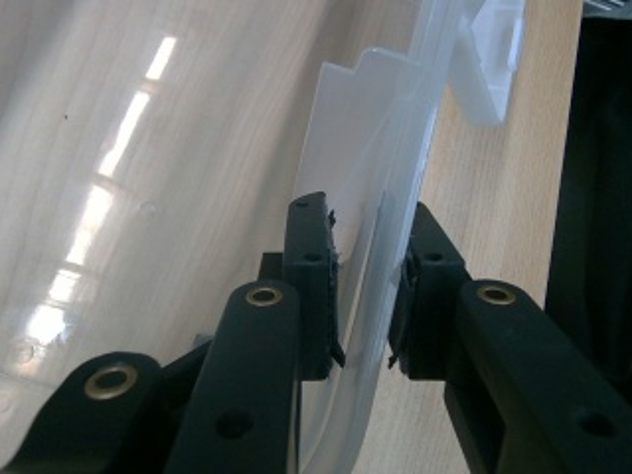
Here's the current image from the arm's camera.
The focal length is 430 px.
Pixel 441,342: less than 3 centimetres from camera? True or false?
false
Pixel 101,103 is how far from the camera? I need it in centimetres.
17.9 centimetres
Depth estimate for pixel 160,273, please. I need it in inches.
6.5 inches
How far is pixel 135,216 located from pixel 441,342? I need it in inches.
5.2 inches
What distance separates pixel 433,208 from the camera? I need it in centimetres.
18.7 centimetres
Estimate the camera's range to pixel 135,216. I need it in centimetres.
16.8 centimetres
